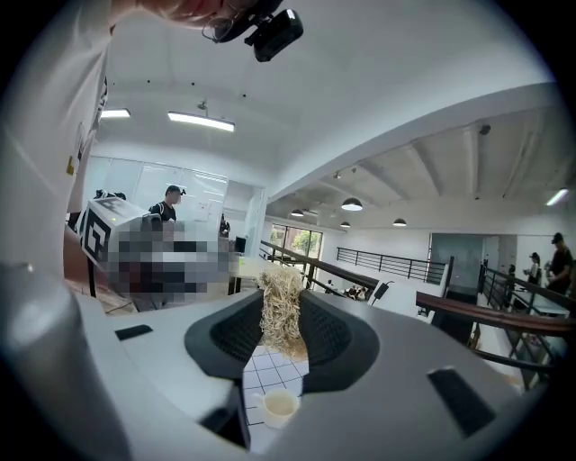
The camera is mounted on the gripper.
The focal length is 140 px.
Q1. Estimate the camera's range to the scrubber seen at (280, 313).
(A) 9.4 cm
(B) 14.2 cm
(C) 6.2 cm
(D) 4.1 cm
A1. A

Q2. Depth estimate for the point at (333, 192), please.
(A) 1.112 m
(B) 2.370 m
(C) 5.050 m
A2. C

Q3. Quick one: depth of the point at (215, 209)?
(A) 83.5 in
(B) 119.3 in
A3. B

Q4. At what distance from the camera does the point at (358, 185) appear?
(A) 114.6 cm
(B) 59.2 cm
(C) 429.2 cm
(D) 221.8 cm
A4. C

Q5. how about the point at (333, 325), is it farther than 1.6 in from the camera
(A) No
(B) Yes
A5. B

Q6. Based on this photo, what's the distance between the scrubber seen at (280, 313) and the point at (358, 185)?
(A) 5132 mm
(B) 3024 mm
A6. A

